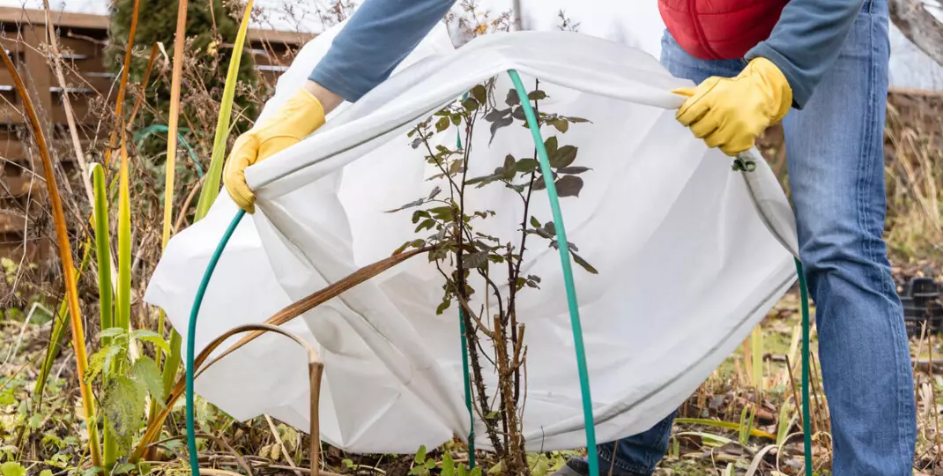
Q: Estimate the true distance between the green hose hoop at (192,338) and the white fabric cover at (390,320).
[A] 1.1 ft
[B] 0.5 ft
A: A
Q: Does the yellow work glove at (270,143) lie beyond 3 ft of the camera?
[A] Yes
[B] No
A: A
Q: depth of the green hose hoop at (192,338)
[A] 3.8 ft
[B] 8.1 ft
[C] 5.5 ft
A: C
Q: From this vantage point, how far off is the white fabric cover?
[A] 3.3 ft
[B] 6.1 ft
A: B
Q: At what distance from the camera does pixel (881,362) appear?
[A] 10.9 ft
[B] 20.8 ft
[C] 3.0 ft
[D] 5.8 ft
A: D
Q: For this image, determine the depth of pixel (294,374).
[A] 6.5 ft
[B] 12.6 ft
A: A
